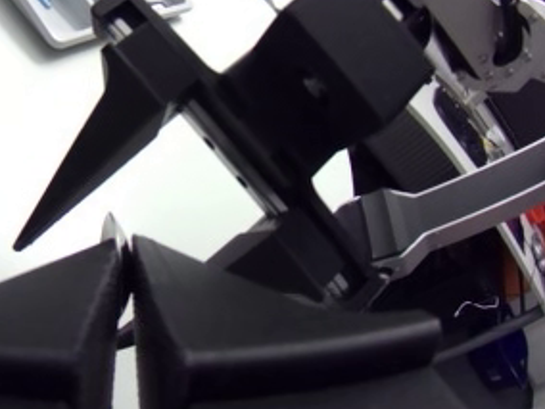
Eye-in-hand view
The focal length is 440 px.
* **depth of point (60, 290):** 6.2 cm
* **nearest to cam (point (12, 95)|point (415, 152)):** point (12, 95)
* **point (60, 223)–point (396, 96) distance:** 32.2 cm
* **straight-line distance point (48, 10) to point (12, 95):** 15.7 cm
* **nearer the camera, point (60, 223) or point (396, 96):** point (396, 96)
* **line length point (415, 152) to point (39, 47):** 112.1 cm
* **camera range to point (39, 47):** 41.0 cm
